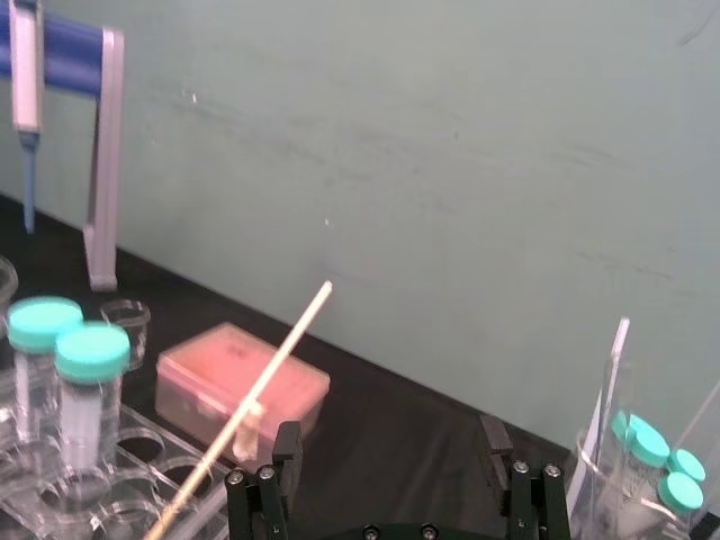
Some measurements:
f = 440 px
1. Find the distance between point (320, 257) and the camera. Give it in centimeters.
Around 82.6 cm.
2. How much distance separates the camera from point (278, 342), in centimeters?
Around 51.6 cm.
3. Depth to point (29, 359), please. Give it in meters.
Around 0.238 m.
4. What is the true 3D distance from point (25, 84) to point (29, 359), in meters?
Around 0.318 m.
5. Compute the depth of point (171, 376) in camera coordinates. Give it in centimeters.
Around 34.2 cm.
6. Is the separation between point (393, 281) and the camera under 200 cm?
Yes.
